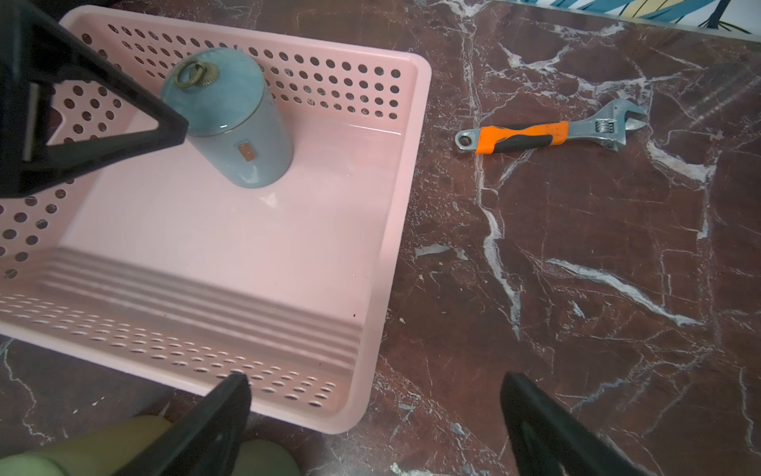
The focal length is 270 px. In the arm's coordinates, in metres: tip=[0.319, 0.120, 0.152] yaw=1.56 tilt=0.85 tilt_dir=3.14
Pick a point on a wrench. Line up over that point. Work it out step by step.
Wrench: pixel (547, 133)
Going straight down, the gripper lands at: (375, 374)
Error right in the picture ≈ 0.177 m
Error up in the picture ≈ 0.206 m
Picture right, in the arm's axes = (cos(yaw), sin(yaw)) = (cos(1.56), sin(1.56)) = (0.011, 1.000)
Picture up, in the arm's axes = (-sin(yaw), cos(yaw)) = (-1.000, 0.011)
Move = error right × picture right + error up × picture up = 0.177 × (0.011, 1.000) + 0.206 × (-1.000, 0.011) = (-0.204, 0.179) m
Target = tip + move = (0.319, 0.120) + (-0.204, 0.179) = (0.115, 0.299) m
Distance to move = √((-0.204)² + 0.179²) = 0.271 m
Lined up to begin with (within 0.02 m)? 0.271 ≥ 0.02, so no
